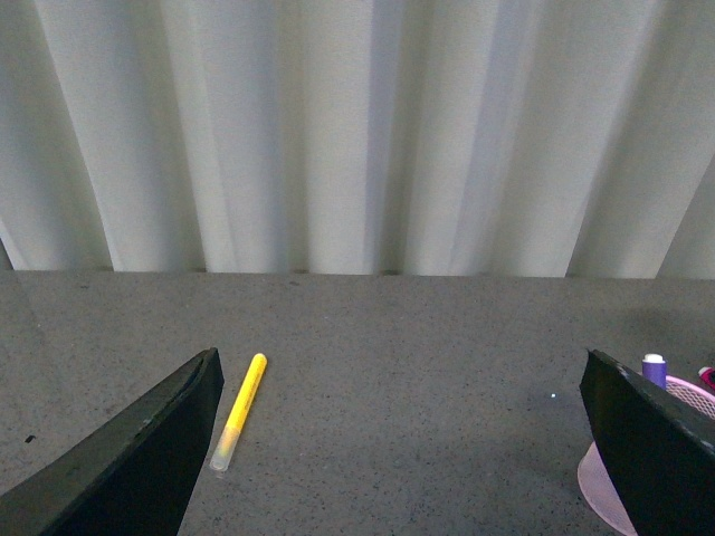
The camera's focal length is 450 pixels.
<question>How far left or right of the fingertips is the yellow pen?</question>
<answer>Probably 12.1cm left.</answer>
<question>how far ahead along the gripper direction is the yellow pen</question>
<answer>19.1cm more.</answer>
